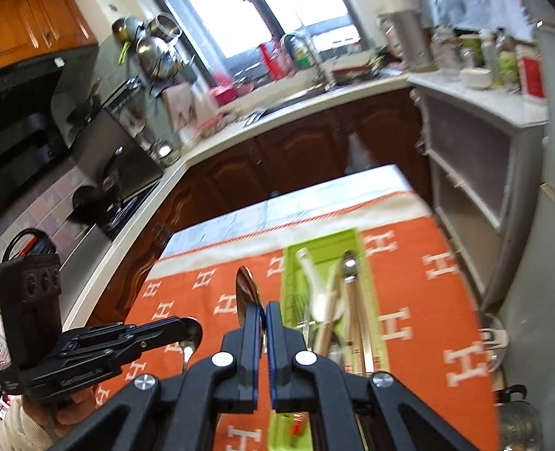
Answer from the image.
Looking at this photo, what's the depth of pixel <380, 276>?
332 mm

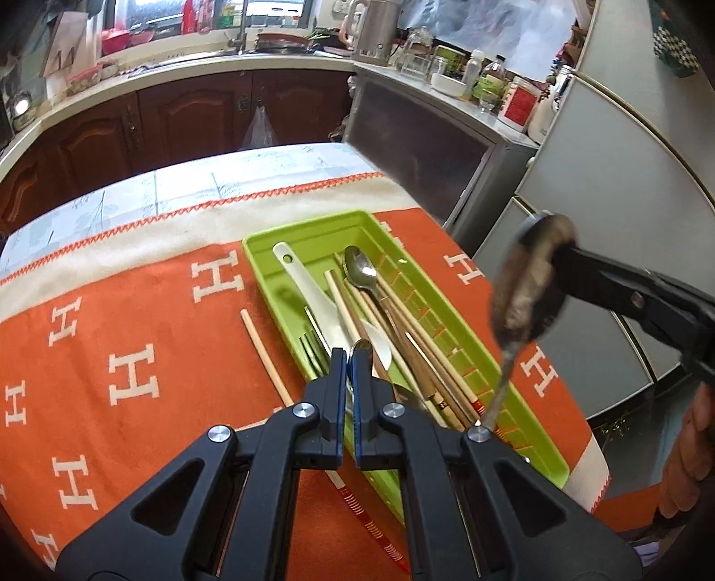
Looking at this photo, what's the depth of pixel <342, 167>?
396 mm

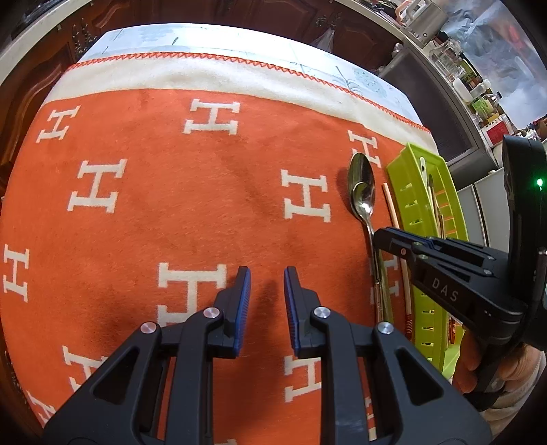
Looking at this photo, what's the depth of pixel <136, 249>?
120 mm

